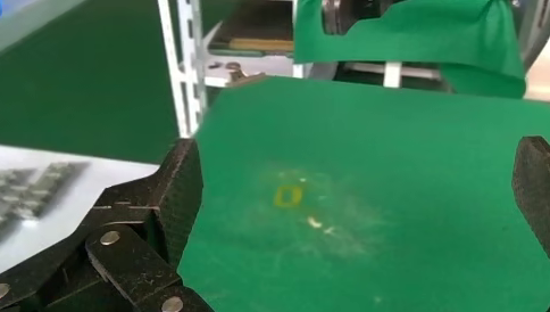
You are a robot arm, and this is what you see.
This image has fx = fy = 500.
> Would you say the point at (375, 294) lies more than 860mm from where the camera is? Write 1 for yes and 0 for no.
0
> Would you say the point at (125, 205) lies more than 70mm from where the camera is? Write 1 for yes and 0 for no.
1
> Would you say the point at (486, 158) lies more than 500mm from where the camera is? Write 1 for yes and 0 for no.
1
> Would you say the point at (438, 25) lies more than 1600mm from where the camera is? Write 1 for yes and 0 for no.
0
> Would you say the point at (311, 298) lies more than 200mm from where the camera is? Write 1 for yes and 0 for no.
1
